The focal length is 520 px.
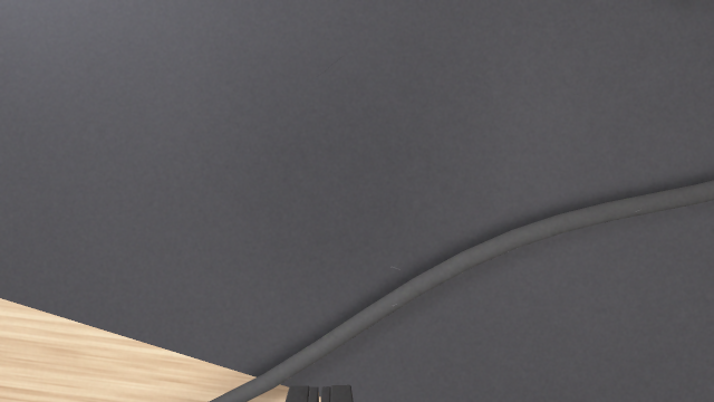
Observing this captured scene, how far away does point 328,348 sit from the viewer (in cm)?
18.3

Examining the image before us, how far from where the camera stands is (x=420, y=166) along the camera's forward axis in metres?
0.170

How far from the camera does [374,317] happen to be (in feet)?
0.588

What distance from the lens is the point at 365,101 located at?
164 mm

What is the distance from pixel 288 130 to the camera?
0.166 meters

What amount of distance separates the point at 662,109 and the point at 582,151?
0.089ft

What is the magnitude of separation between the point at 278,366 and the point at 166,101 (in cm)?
9.9

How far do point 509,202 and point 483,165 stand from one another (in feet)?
0.052

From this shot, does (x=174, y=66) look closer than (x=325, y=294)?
Yes

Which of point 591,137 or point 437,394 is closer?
point 591,137

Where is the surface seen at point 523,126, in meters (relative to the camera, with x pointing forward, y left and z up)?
(0.167, -0.053, 0.024)

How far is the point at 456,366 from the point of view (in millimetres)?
193

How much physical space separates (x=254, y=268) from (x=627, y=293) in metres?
0.132

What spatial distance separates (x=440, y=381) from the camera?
195 mm

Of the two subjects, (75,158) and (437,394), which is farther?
(437,394)

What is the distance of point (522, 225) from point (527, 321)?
0.122ft

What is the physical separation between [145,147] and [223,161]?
0.025 meters

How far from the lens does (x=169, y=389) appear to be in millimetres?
197

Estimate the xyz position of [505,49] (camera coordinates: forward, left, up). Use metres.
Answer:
(0.160, -0.046, 0.046)

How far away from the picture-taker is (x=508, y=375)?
194 millimetres

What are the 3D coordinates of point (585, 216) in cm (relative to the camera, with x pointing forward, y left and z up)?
(17.0, -7.5, -0.5)
